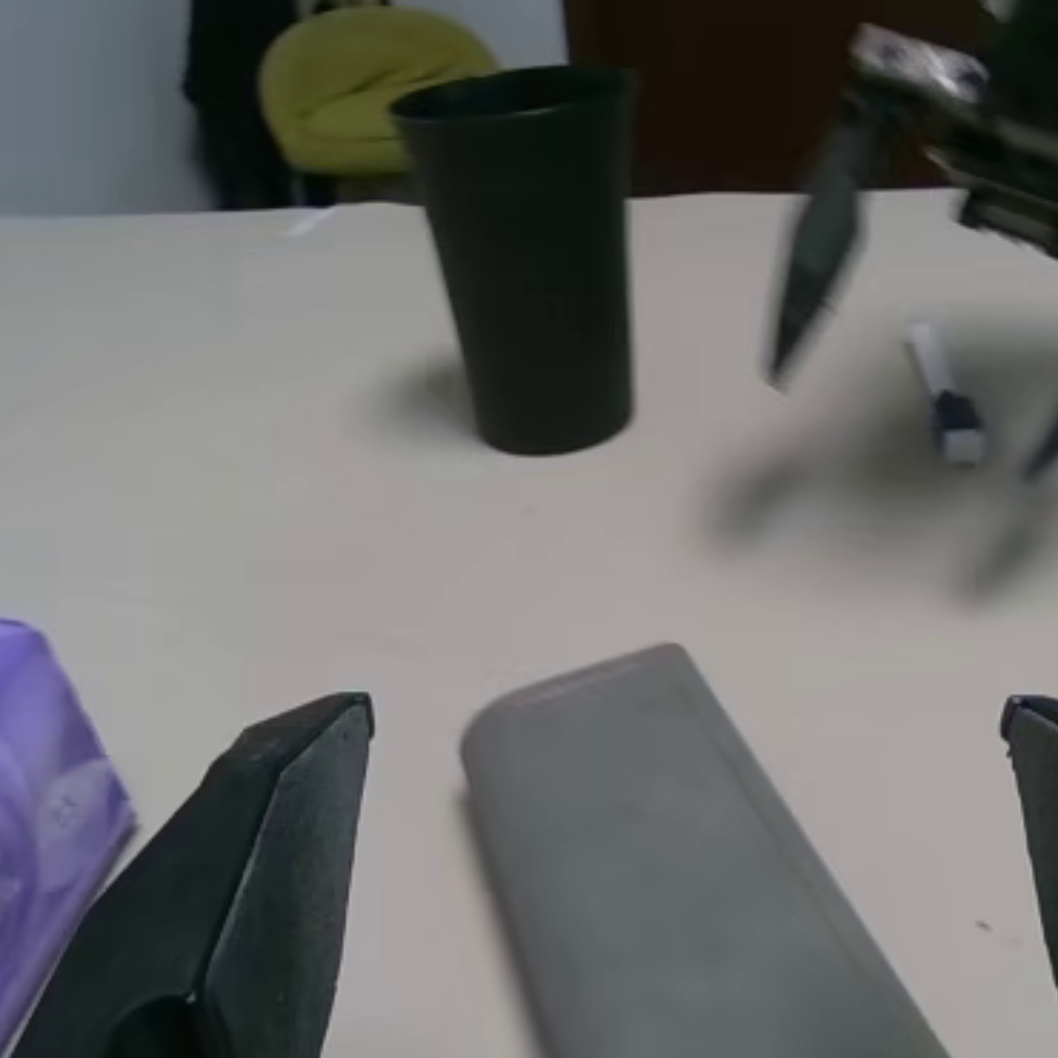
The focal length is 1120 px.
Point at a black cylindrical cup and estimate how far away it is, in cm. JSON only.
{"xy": [516, 155], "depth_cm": 34.7}
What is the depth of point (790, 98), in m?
2.323
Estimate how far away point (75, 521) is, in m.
0.417
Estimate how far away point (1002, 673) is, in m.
0.288
